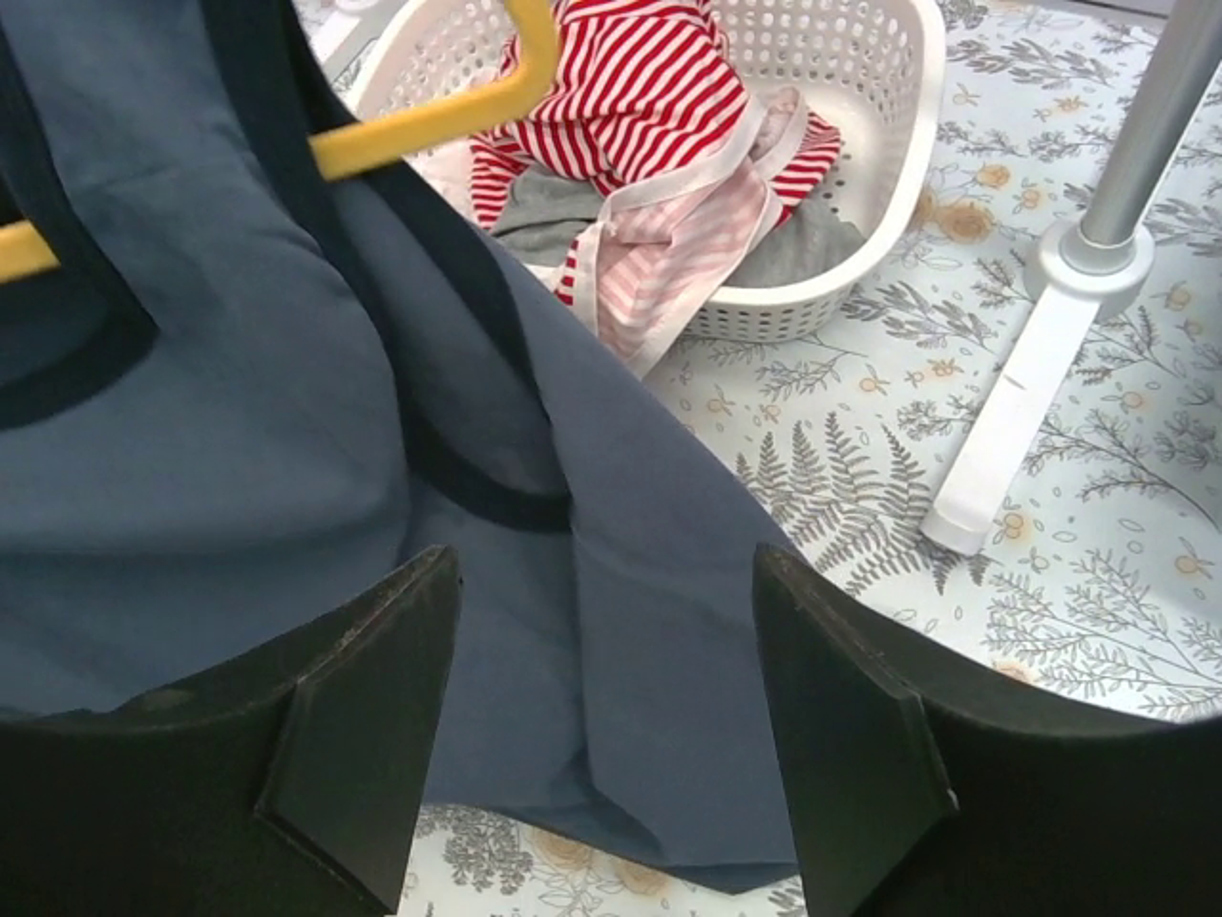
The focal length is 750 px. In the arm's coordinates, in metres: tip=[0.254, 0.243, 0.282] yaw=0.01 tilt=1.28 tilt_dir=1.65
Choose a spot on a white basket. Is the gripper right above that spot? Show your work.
White basket: at (867, 58)
Spot straight below the gripper: (728, 698)
Error right in the picture ≈ 0.114 m
Error up in the picture ≈ 0.373 m
Picture right, in the arm's axes = (cos(yaw), sin(yaw)) = (cos(0.01), sin(0.01)) = (1.000, 0.010)
Picture up, in the arm's axes = (-sin(yaw), cos(yaw)) = (-0.010, 1.000)
Move = error right × picture right + error up × picture up = 0.114 × (1.000, 0.010) + 0.373 × (-0.010, 1.000) = (0.110, 0.374) m
Target = tip + move = (0.254, 0.243) + (0.110, 0.374) = (0.364, 0.617) m
Distance to move = √(0.110² + 0.374²) = 0.390 m
Lined up (within 0.02 m)? 0.390 ≥ 0.02, so no
